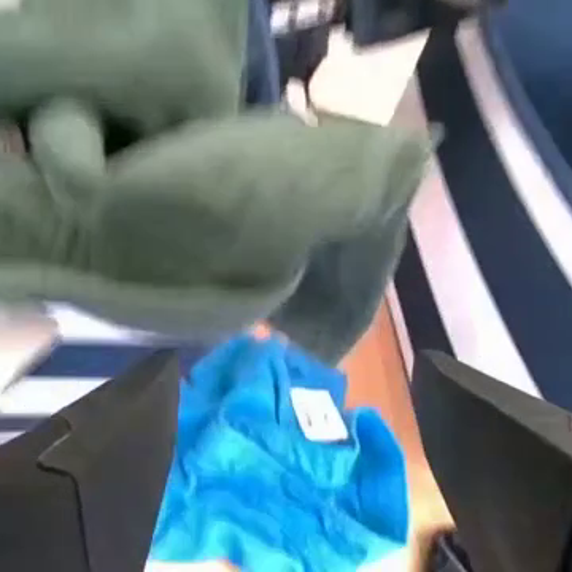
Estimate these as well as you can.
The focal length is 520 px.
Q1. What is the vertical displacement of the cloth at [280, 502] from the gripper axis in the end effector's frame? Answer in a sentence.
A1. The up/down move of the end effector in its own frame that lines it up with the cloth at [280, 502] is 222 mm down.

Q2. How far forward is the cloth at [280, 502], measured from the fingertips along where the gripper points? Answer in a sentence.
A2. Depth-wise, along the approach, the cloth at [280, 502] lies in front of the fingers by 199 mm.

